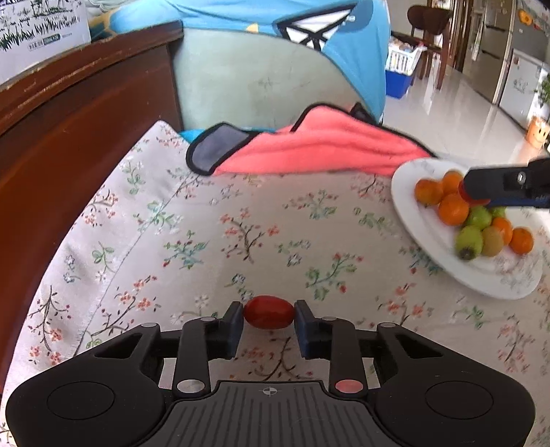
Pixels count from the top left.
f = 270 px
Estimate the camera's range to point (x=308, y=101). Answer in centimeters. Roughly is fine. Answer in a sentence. The camera is separated from point (x=308, y=101) by 36 centimeters.
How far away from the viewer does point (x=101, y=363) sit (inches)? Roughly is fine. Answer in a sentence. From the viewpoint of this photo, point (x=101, y=363) is 2 inches away.
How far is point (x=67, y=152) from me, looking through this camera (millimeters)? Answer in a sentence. In camera coordinates, point (x=67, y=152) has a depth of 184 millimeters.
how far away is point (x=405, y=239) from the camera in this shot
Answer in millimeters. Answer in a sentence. The z-distance from the camera to point (x=405, y=239) is 225 millimeters.
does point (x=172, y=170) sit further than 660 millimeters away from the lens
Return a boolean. false
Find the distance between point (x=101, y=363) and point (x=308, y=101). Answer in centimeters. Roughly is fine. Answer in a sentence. The Euclidean distance from point (x=101, y=363) to point (x=308, y=101) measures 38 centimeters.
